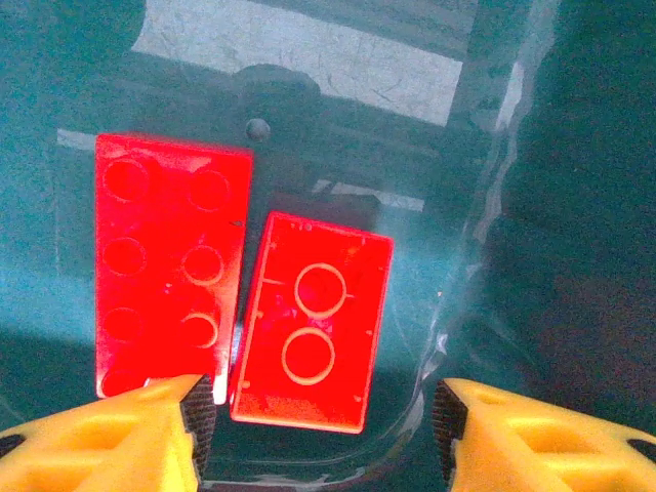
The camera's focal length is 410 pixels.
**The teal bin seen at (x=475, y=132) gets reached by a sideways scan starting at the image centre if the scan goes which way, right or left?
[A] left
[B] right**
[B]

**Which half of the frame is the worse place to drop a tool that must not touch the part of the teal bin seen at (x=475, y=132), right or left?
[A] right
[B] left**
[A]

